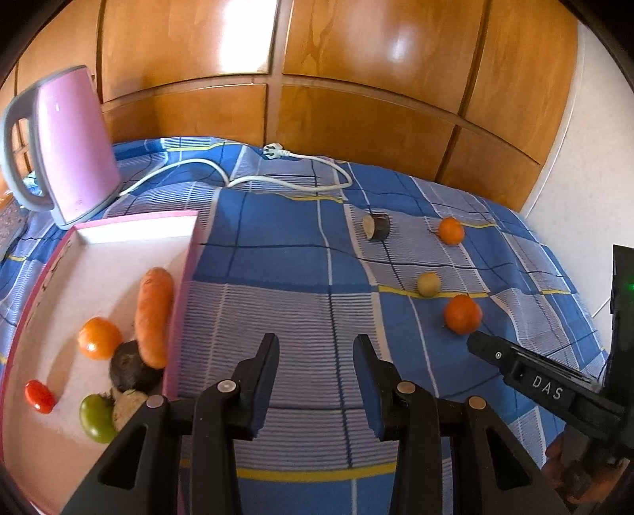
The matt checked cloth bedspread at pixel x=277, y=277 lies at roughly twenty-two centimetres from the camera.
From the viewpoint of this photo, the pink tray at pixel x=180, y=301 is sixteen centimetres away.
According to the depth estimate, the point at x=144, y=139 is thirty-five centimetres from the camera.
